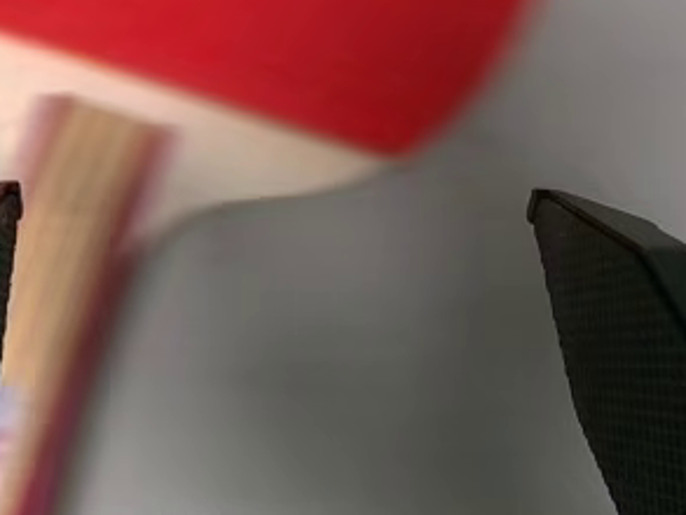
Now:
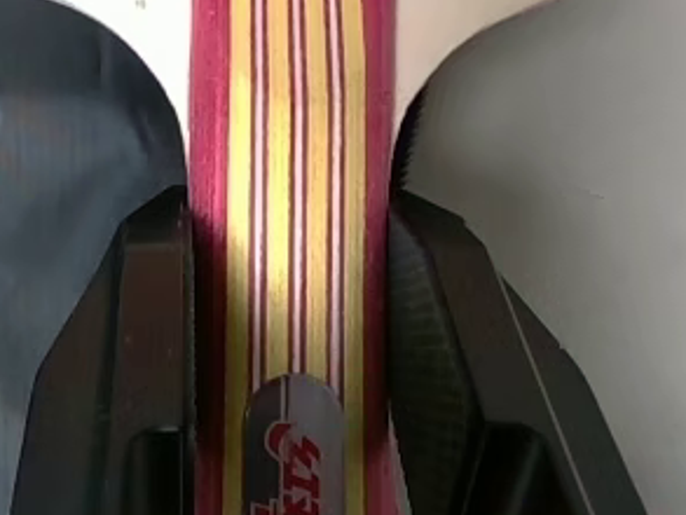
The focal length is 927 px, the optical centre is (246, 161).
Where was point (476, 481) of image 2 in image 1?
on the gripper
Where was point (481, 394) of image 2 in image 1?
on the gripper
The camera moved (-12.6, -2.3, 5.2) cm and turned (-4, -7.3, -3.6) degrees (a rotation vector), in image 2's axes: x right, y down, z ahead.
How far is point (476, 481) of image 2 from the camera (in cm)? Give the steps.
In image 1: it moves with the camera, so can't triangulate
Depth ≈ 9.5 cm
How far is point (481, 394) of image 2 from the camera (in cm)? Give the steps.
In image 1: it moves with the camera, so can't triangulate
Depth ≈ 9.3 cm
